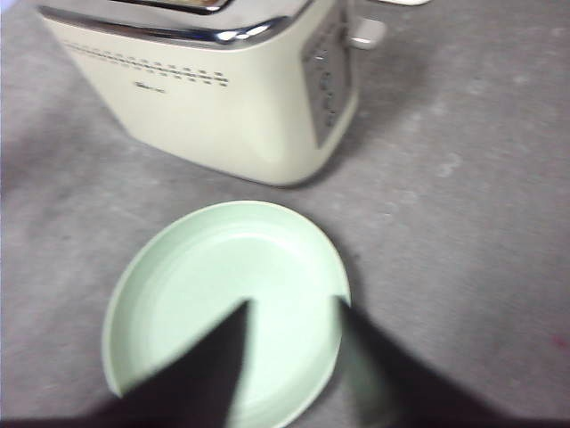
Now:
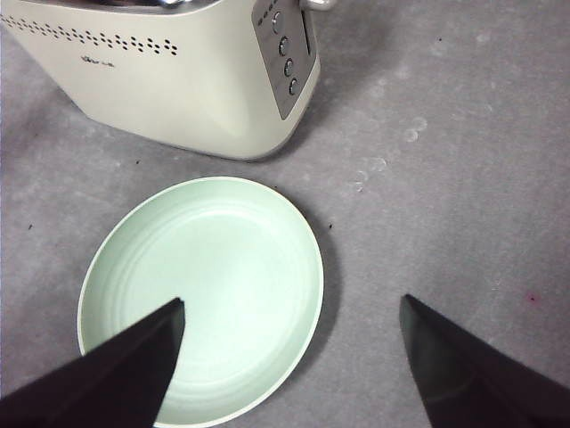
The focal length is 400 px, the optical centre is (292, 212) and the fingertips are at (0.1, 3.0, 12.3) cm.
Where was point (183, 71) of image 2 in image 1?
[230, 101]
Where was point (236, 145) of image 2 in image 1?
[270, 171]
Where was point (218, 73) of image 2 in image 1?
[263, 104]
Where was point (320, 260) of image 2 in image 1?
[346, 289]
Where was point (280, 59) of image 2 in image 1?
[321, 93]
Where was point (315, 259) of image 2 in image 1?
[341, 287]
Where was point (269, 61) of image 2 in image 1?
[311, 95]
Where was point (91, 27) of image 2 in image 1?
[149, 56]
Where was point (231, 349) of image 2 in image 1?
[251, 373]
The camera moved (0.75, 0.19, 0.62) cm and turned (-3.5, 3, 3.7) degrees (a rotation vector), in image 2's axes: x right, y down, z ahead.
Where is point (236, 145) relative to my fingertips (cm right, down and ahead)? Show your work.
Same point in image 1: (270, 171)
Lens distortion: small
Without the rotation = (270, 171) rotated by (3.5, -3, -3.7) degrees = (245, 148)
Parallax in x = 245 - 236 = 9 px, too small to triangulate
Depth ~ 35.9 cm
Right of the camera = (x - centre x) * depth / focal length = (236 - 292) * 35.9 / 400 = -5.0 cm
Down from the camera = (y - centre y) * depth / focal length = (145 - 212) * 35.9 / 400 = -6.0 cm
From the fingertips = (right, down, depth) - fingertips = (-5.0, -6.0, 35.9) - (0.1, 3.0, 12.3) = (-5.1, -9.0, 23.6) cm
Between the fingers? no
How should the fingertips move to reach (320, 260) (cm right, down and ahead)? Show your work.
Same point in image 1: (346, 289)
Lens distortion: small
Without the rotation = (346, 289) rotated by (3.5, -3, -3.7) degrees = (328, 261)
Parallax in x = 328 - 320 = 8 px, too small to triangulate
Depth ~ 31.0 cm
Right of the camera = (x - centre x) * depth / focal length = (320 - 292) * 31.0 / 400 = 2.2 cm
Down from the camera = (y - centre y) * depth / focal length = (260 - 212) * 31.0 / 400 = 3.7 cm
From the fingertips = (right, down, depth) - fingertips = (2.2, 3.7, 31.0) - (0.1, 3.0, 12.3) = (2.1, 0.7, 18.7) cm
Between the fingers? no
